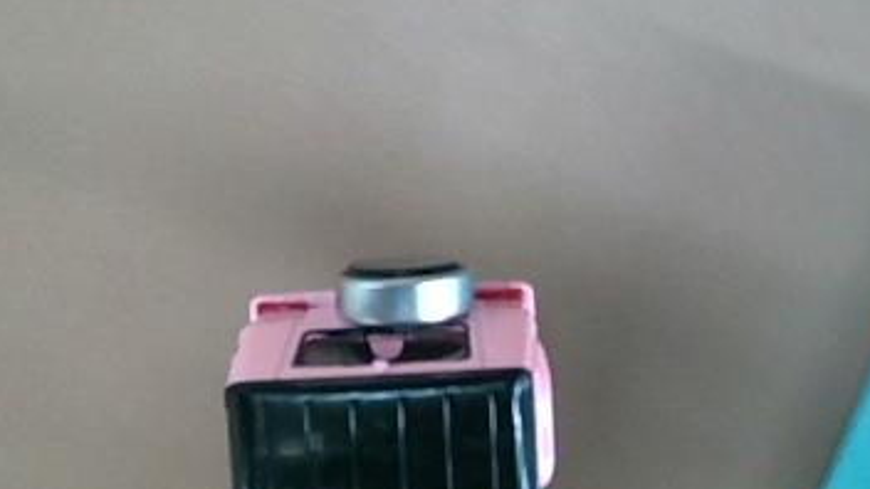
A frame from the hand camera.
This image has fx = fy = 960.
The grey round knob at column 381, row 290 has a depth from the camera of 0.147 m.
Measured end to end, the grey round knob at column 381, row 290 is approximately 0.020 m.
